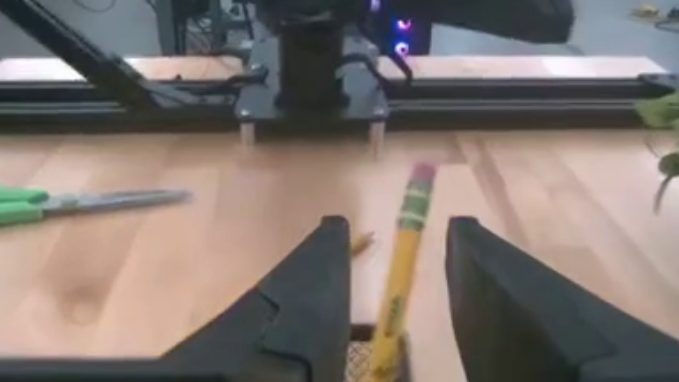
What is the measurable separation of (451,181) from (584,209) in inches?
3.65

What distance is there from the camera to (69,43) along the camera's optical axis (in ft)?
1.44

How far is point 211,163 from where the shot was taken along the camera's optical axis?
440 millimetres

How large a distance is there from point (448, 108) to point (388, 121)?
0.176ft

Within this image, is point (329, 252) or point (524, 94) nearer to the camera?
point (329, 252)

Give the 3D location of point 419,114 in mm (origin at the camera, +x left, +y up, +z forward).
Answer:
(-69, 66, 491)

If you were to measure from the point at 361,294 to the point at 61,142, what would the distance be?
0.977 feet

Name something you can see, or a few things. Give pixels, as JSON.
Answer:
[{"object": "yellow pencil", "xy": [395, 290]}]

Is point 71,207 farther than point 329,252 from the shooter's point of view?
Yes

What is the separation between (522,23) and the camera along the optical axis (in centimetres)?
18.6

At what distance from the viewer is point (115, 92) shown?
0.47m

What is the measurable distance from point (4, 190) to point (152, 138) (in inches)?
4.76

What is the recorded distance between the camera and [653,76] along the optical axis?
0.55 m

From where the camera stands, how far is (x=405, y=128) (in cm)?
49.4

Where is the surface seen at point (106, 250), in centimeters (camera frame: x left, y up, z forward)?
(14.1, -3.6, 34.7)

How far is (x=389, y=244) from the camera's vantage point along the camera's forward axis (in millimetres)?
358

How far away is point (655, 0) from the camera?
12.606ft

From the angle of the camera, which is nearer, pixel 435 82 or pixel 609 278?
pixel 609 278
